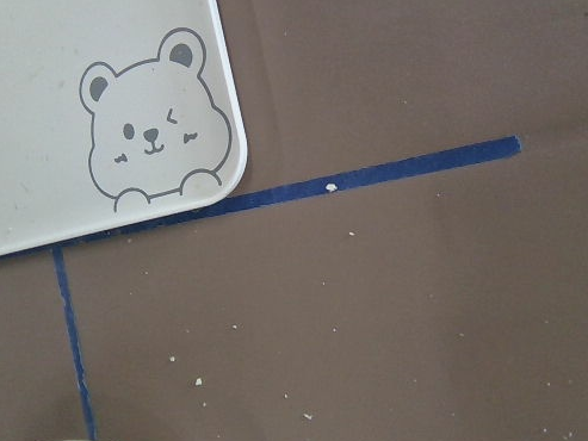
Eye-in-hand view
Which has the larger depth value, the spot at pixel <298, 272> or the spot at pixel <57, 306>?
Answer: spot at pixel <57, 306>
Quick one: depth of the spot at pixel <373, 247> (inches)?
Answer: 12.0
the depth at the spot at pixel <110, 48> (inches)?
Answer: 14.4
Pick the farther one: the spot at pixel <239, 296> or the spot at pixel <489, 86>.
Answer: spot at pixel <239, 296>
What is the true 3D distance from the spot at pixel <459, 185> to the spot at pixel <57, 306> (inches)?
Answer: 12.0
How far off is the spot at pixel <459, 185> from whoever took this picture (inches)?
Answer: 11.1
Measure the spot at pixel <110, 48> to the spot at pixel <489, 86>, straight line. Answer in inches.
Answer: 9.6
